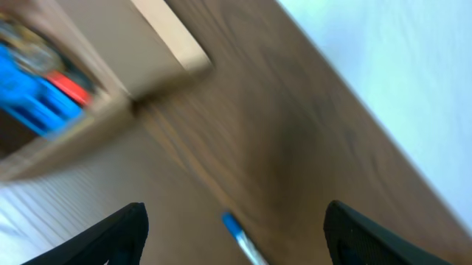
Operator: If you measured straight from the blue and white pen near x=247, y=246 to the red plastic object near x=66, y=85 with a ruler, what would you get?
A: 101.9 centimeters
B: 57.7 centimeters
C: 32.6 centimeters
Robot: C
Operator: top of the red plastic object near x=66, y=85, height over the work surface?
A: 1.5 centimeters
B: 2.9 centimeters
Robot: B
